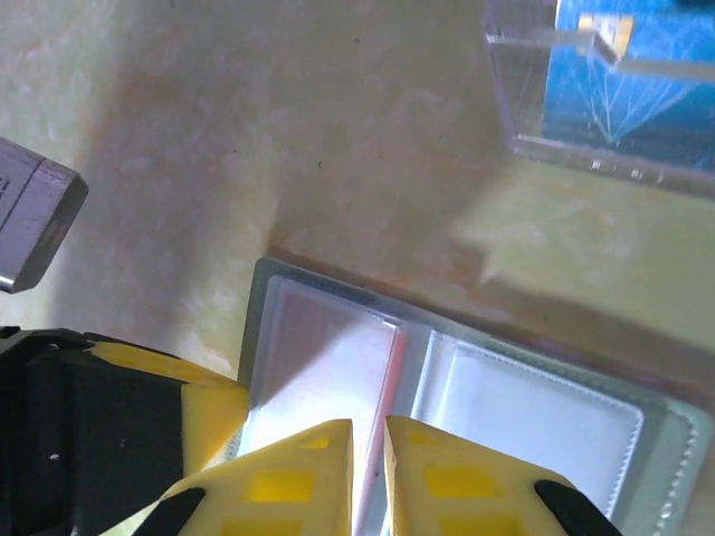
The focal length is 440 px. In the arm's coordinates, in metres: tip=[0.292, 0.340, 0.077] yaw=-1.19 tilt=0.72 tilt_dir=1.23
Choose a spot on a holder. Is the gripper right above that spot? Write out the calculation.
Holder: at (536, 424)
Going straight down, the gripper lands at: (460, 384)
Offset right in the image ≈ 0.022 m
Offset up in the image ≈ -0.009 m
Image right, in the arm's axes = (cos(yaw), sin(yaw)) = (cos(-1.19), sin(-1.19)) = (0.372, -0.928)
Image up, in the arm's axes = (-sin(yaw), cos(yaw)) = (0.928, 0.372)
Move = offset right × image right + offset up × image up = 0.022 × (0.372, -0.928) + (-0.009) × (0.928, 0.372) = (0.000, -0.024) m
New position = tip + move = (0.292, 0.340) + (0.000, -0.024) = (0.292, 0.316) m
Length of the move = √(0.000² + (-0.024)²) = 0.024 m
Lined up (within 0.02 m)? 0.024 ≥ 0.02, so no
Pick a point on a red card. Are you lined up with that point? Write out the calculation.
Red card: at (389, 386)
Going straight down, the gripper lands at: (460, 384)
Offset right in the image ≈ -0.025 m
Offset up in the image ≈ -0.003 m
Image right, in the arm's axes = (cos(yaw), sin(yaw)) = (cos(-1.19), sin(-1.19)) = (0.372, -0.928)
Image up, in the arm's axes = (-sin(yaw), cos(yaw)) = (0.928, 0.372)
Move = offset right × image right + offset up × image up = -0.025 × (0.372, -0.928) + (-0.003) × (0.928, 0.372) = (-0.012, 0.022) m
New position = tip + move = (0.292, 0.340) + (-0.012, 0.022) = (0.280, 0.362) m
Length of the move = √((-0.012)² + 0.022²) = 0.025 m
Lined up (within 0.02 m)? 0.025 ≥ 0.02, so no
